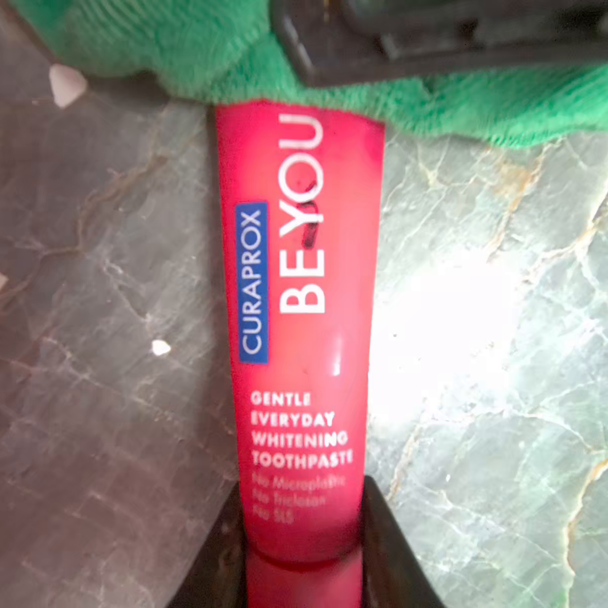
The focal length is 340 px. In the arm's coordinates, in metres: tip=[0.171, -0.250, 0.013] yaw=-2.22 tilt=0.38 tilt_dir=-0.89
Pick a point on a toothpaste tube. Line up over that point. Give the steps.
Toothpaste tube: pixel (297, 315)
Where the gripper would land: (304, 494)
Offset right in the image: about -0.003 m
Offset up in the image: about 0.050 m
Image right, in the arm's axes = (cos(yaw), sin(yaw)) = (cos(-2.22), sin(-2.22)) = (-0.605, -0.797)
Image up, in the arm's axes = (-sin(yaw), cos(yaw)) = (0.797, -0.605)
Move = offset right * image right + offset up * image up = -0.003 * (-0.605, -0.797) + 0.050 * (0.797, -0.605) = (0.042, -0.028) m
New position = tip + move = (0.171, -0.250) + (0.042, -0.028) = (0.213, -0.278) m
Distance to move = sqrt(0.042^2 + (-0.028)^2) = 0.050 m
Already lined up (within 0.02 m)? 0.050 >= 0.02, so no
